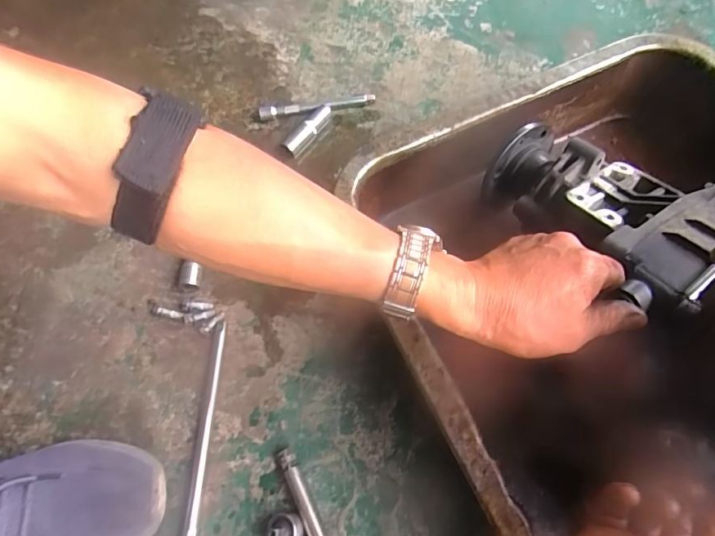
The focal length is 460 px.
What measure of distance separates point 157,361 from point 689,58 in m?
0.631

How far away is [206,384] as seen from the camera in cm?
47.3

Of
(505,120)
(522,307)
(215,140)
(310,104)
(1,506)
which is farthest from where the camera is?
(310,104)

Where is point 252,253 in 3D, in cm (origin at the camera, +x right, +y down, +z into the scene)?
(-5.4, -0.7, 24.4)

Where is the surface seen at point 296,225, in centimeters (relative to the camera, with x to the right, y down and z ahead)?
(-3.2, -2.2, 24.4)

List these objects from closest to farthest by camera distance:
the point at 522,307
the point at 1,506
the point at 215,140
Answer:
1. the point at 215,140
2. the point at 522,307
3. the point at 1,506

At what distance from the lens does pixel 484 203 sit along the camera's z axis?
509 millimetres

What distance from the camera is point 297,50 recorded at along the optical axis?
65.9cm

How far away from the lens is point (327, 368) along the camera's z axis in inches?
18.40

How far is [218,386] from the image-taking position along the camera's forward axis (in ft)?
1.538

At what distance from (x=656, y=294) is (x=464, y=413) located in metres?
0.155

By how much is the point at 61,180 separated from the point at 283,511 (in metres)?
0.332

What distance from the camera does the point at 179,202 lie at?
0.221m

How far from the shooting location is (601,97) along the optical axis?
515 mm

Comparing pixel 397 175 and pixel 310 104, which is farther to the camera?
pixel 310 104

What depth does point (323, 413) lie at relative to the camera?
0.446 metres

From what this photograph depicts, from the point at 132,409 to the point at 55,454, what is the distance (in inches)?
2.69

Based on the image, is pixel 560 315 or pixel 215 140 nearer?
pixel 215 140

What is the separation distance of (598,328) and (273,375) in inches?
12.16

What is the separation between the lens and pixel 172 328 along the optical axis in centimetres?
50.3

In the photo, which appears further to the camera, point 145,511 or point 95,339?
point 95,339

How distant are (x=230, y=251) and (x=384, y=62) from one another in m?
0.496

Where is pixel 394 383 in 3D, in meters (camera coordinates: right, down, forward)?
(0.036, 0.112, 0.445)
